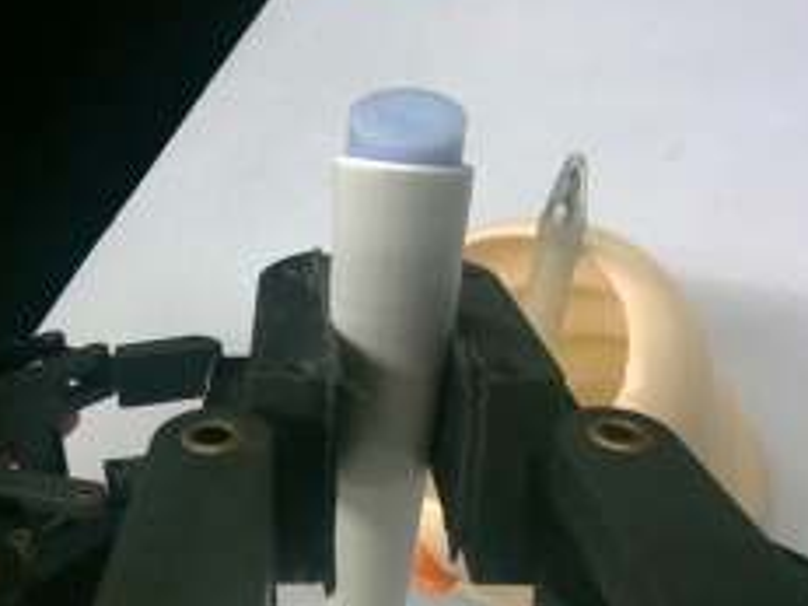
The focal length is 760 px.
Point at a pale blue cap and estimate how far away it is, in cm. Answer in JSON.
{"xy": [407, 124], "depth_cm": 8.0}
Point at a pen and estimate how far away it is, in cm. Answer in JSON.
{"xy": [561, 218], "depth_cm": 18.8}
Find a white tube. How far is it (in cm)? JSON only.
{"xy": [404, 176], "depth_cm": 7.9}
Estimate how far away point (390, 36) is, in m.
0.48
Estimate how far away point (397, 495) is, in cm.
10.3
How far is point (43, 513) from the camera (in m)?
0.21
